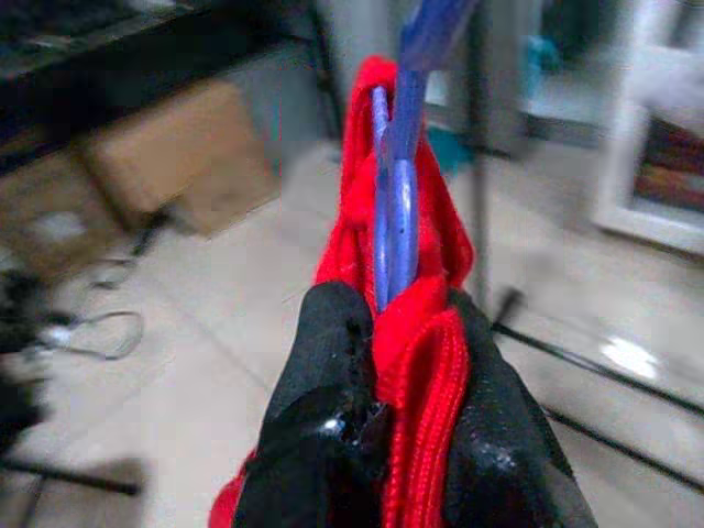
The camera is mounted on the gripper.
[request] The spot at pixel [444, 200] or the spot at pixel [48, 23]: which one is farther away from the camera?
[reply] Farther: the spot at pixel [48, 23]
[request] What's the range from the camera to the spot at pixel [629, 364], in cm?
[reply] The camera is 84.6 cm from the spot at pixel [629, 364].
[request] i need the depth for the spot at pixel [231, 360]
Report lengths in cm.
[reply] It's 101.8 cm away.
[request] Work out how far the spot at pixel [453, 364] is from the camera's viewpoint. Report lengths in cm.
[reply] 5.9 cm, roughly.
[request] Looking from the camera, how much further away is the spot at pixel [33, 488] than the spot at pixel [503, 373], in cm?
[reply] My estimate is 83.7 cm.
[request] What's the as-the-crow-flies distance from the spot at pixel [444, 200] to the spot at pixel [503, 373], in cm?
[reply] My estimate is 6.0 cm.
